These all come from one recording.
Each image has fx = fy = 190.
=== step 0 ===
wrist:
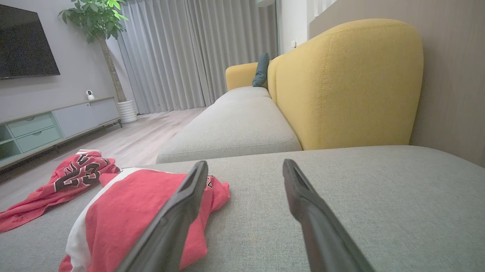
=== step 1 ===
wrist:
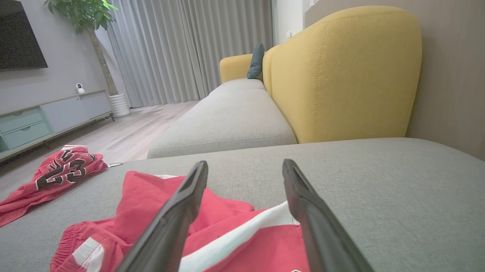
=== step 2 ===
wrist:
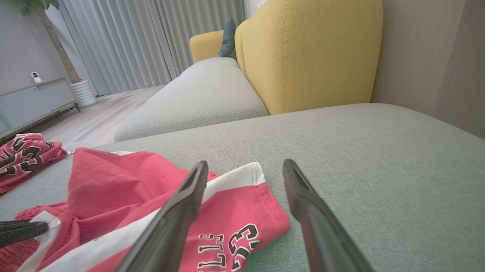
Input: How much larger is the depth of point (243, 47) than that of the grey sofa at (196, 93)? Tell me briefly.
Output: 0.57 m more distance.
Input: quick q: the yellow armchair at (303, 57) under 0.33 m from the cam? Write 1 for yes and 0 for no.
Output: 0
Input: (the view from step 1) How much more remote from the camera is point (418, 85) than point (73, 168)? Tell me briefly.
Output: Something like 0.11 m.
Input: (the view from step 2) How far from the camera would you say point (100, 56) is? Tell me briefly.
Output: Approximately 3.27 m.
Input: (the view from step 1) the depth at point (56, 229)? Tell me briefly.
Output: It's roughly 0.28 m from the lens.
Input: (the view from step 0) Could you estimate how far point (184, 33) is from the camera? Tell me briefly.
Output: That's 3.42 m.
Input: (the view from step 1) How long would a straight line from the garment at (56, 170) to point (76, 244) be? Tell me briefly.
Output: Close to 0.25 m.
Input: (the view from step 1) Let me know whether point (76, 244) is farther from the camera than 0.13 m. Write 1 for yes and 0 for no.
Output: 1
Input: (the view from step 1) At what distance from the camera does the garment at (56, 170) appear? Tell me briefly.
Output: Somewhere near 0.37 m.
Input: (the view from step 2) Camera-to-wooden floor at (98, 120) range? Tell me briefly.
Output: It's 2.07 m away.
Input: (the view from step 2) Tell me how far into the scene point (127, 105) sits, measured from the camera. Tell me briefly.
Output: Its depth is about 2.52 m.
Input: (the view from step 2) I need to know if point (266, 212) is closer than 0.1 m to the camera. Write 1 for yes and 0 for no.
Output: 0
